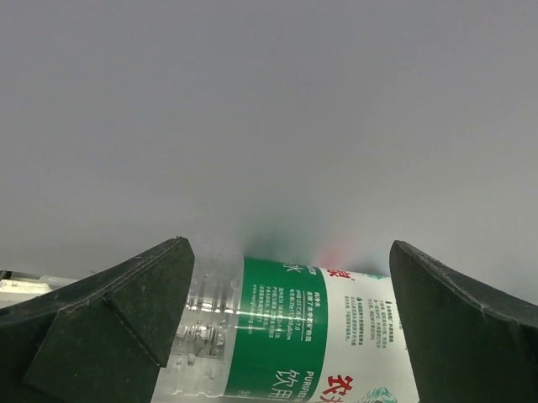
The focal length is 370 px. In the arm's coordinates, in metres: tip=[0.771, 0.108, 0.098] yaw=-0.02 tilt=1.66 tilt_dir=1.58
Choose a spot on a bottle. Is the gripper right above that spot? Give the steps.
Bottle: at (289, 336)
Where the gripper would land: (278, 273)
Error right in the picture ≈ 0.007 m
Error up in the picture ≈ -0.028 m
Picture right, in the arm's axes = (cos(yaw), sin(yaw)) = (cos(-0.02), sin(-0.02)) = (1.000, -0.020)
Picture up, in the arm's axes = (-sin(yaw), cos(yaw)) = (0.020, 1.000)
Move = error right × picture right + error up × picture up = 0.007 × (1.000, -0.020) + (-0.028) × (0.020, 1.000) = (0.006, -0.028) m
New position = tip + move = (0.771, 0.108) + (0.006, -0.028) = (0.777, 0.080) m
Distance to move = √(0.006² + (-0.028)²) = 0.029 m
Lined up (within 0.02 m)? 0.029 ≥ 0.02, so no
